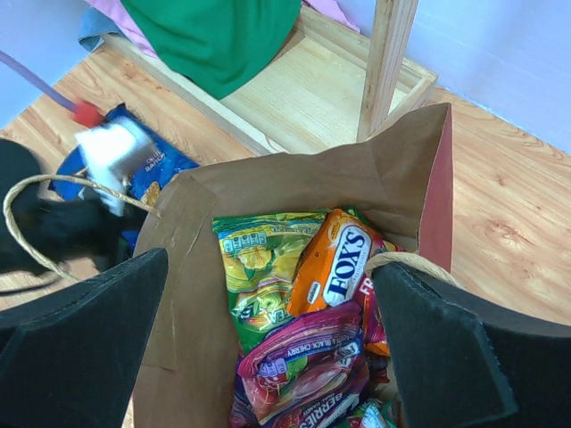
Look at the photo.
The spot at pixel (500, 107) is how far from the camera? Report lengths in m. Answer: 0.489 meters
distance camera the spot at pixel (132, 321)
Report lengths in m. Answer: 0.117 meters
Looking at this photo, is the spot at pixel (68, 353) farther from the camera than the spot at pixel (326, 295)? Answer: no
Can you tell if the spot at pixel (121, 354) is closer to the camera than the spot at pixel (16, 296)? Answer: yes
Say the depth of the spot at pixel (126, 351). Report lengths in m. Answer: 0.112 meters
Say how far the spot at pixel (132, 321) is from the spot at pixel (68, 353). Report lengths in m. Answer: 0.035 meters
